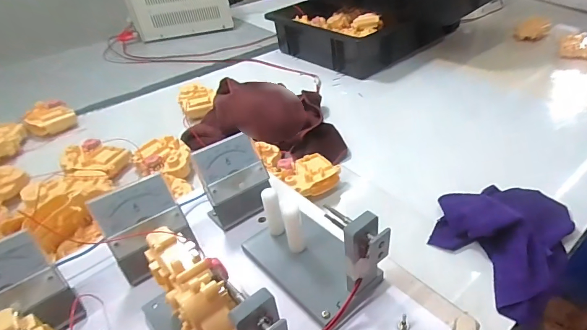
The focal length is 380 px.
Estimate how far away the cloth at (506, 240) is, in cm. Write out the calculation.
Endpoints: (437, 200), (562, 269)
True size ≈ 16.5 cm
Apparent size = sqrt((562 - 437)^2 + (269 - 200)^2) = 143 px
Depth = focal length * true size / apparent size = 380 * 16.5 / 143 = 43.8 cm
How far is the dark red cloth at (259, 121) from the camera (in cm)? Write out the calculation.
Endpoints: (182, 133), (348, 150)
True size ≈ 27.2 cm
Apparent size = sqrt((348 - 182)^2 + (150 - 133)^2) = 167 px
Depth = focal length * true size / apparent size = 380 * 27.2 / 167 = 61.9 cm
